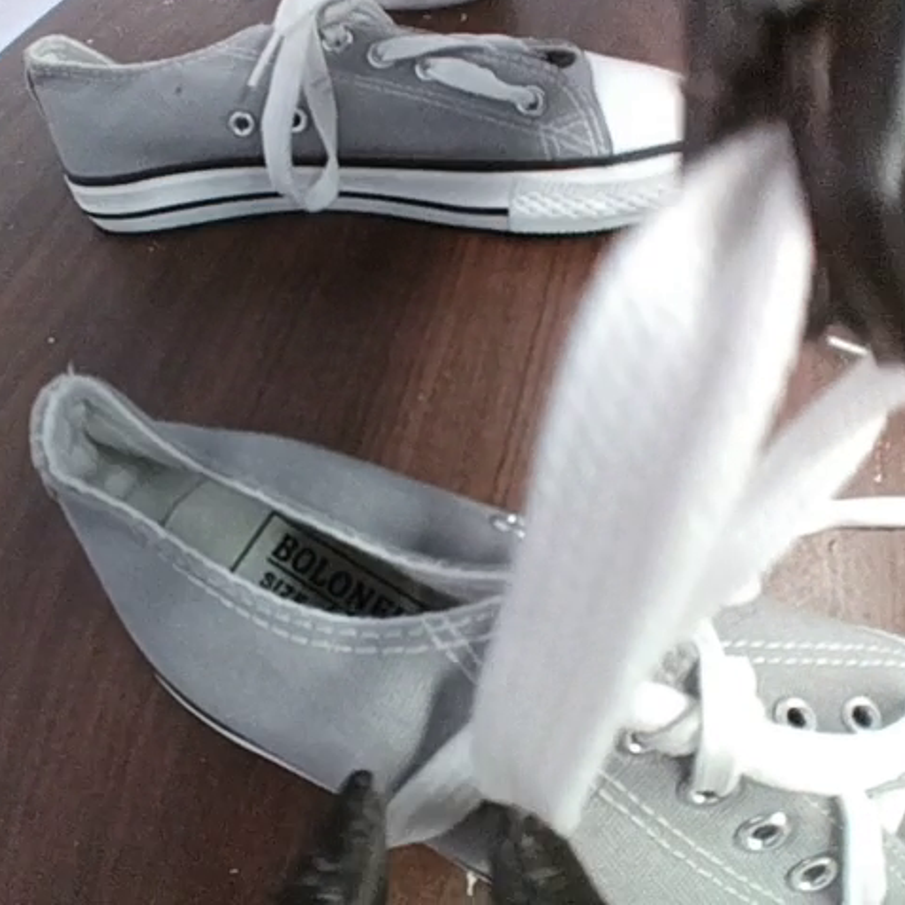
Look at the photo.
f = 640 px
Suppose someone insists the shoe seen at (332, 107) is not farther from the camera than the printed insole label seen at (350, 591). Are they wrong or right?
=> Wrong
Were the two exactly the same model, which would appear bigger in this gripper's view, the shoe seen at (332, 107) or the printed insole label seen at (350, 591)?
=> The printed insole label
